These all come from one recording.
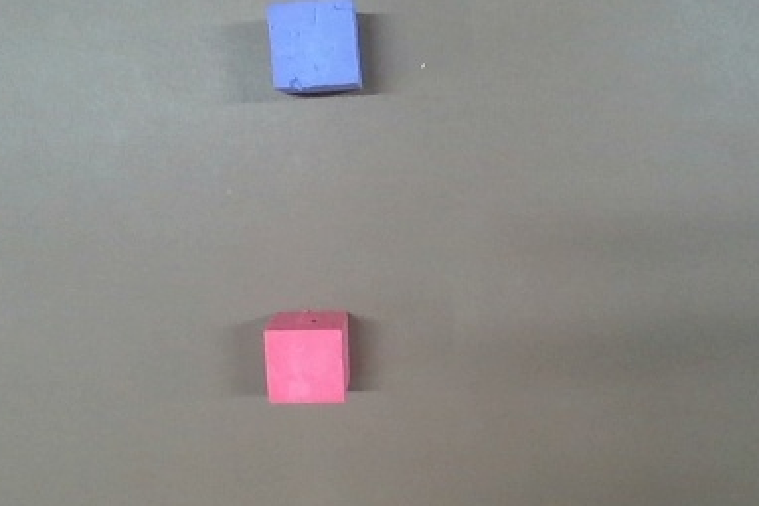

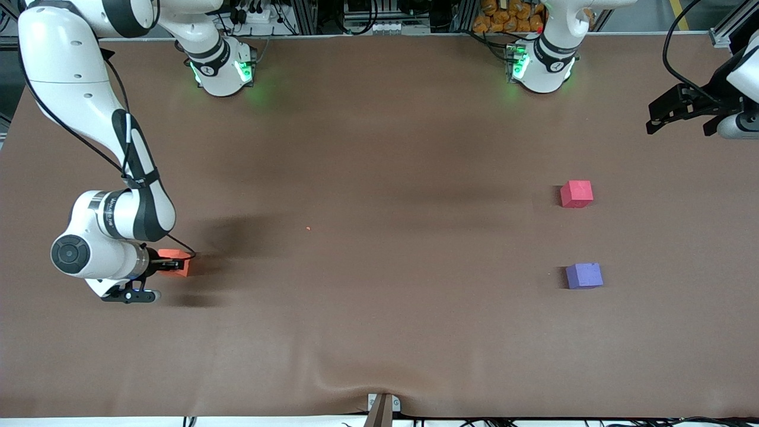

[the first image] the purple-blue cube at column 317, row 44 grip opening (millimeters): 64
